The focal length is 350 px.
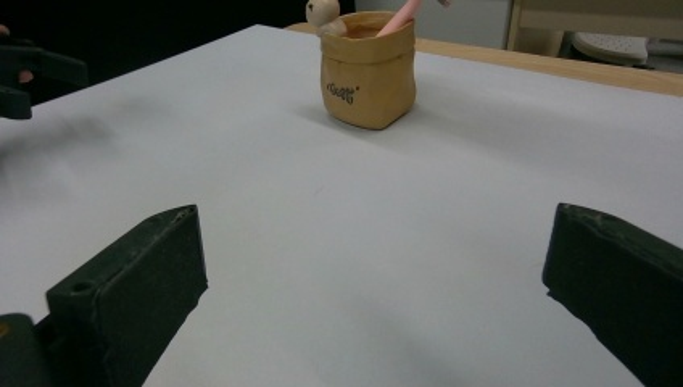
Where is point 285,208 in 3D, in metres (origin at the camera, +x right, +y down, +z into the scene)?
(-0.037, 0.010, 0.238)

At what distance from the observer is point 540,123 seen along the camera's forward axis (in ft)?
0.90

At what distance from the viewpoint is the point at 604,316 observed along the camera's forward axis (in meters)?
0.08

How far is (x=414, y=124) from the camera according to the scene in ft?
0.98

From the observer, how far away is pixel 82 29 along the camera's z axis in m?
1.03

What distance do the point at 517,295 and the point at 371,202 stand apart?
0.10 metres

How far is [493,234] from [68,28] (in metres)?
1.28

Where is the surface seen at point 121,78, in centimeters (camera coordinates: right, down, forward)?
(-32.0, -17.0, 50.8)

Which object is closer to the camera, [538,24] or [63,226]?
[63,226]

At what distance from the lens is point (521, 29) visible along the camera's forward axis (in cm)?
129.5

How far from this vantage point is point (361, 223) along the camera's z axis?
0.22 m

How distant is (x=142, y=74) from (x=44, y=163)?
220mm

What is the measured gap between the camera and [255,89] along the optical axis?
1.331 ft

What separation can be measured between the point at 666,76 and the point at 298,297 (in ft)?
1.35

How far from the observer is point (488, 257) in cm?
18.5

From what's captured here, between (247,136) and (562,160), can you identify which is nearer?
(562,160)

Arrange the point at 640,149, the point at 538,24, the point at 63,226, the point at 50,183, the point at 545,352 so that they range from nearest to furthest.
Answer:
the point at 545,352 → the point at 640,149 → the point at 63,226 → the point at 50,183 → the point at 538,24

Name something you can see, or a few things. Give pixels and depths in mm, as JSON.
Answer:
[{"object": "holder", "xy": [369, 71], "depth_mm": 264}]
